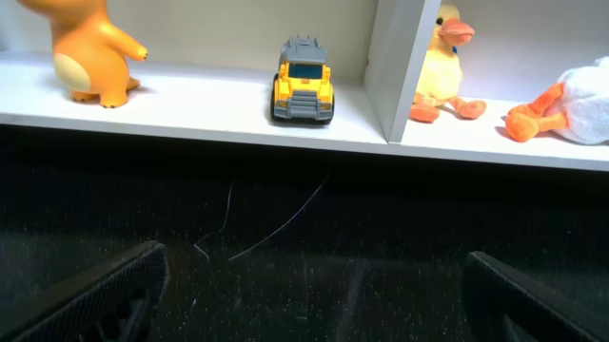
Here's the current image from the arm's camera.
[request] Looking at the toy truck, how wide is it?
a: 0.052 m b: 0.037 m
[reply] a
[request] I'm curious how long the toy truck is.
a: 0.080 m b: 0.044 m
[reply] a
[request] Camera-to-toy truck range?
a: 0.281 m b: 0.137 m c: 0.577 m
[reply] a
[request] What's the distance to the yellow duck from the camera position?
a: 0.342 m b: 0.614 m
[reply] a
